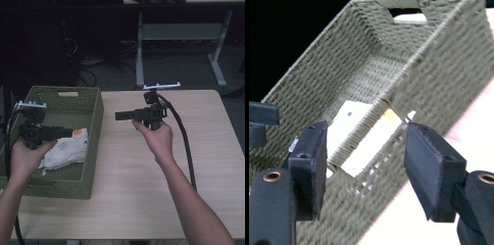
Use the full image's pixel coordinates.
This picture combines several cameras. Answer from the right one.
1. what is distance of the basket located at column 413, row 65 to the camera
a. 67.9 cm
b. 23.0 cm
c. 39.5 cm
b
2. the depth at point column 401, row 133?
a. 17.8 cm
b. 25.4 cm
b
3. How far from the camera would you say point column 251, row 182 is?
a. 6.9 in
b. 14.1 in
b
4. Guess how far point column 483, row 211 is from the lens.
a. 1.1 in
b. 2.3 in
b
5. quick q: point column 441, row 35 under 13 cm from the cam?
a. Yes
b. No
b
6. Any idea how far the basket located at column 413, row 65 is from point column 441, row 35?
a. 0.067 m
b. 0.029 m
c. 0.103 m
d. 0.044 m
d
